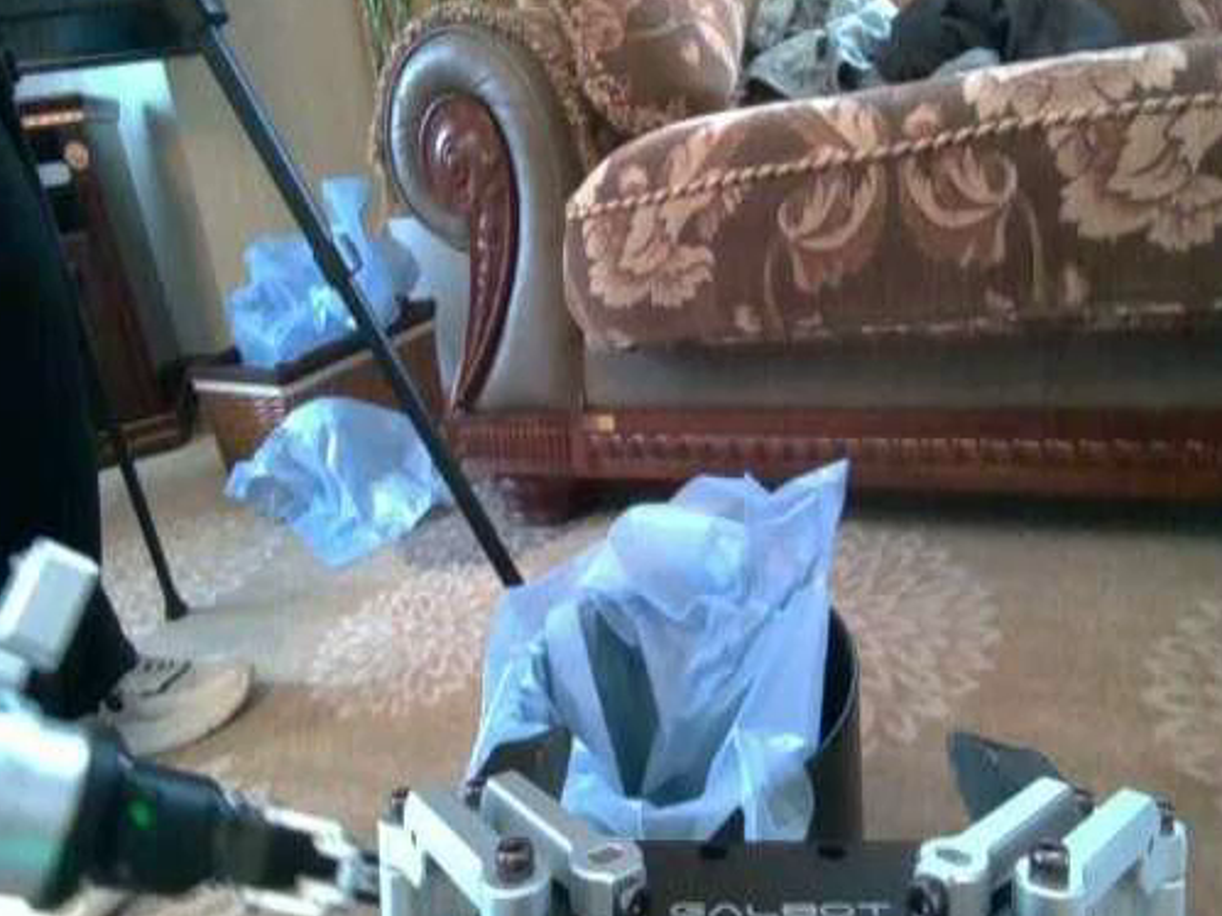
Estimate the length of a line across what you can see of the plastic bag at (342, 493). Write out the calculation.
Actual size ≈ 28.4 cm
Endpoints: (289, 417), (379, 545)
Size in pixels = √((379 - 289)² + (545 - 417)²) = 156 px
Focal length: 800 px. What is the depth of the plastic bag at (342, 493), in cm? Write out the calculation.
Depth = focal length · actual size / size in pixels = 800 · 28.4 / 156 = 145.6 cm
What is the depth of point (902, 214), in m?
0.948
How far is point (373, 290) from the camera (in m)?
1.683
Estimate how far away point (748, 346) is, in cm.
112.7
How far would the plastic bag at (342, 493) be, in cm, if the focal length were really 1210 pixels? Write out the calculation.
Depth = focal length · actual size / size in pixels = 1210 · 28.4 / 156 = 220.3 cm
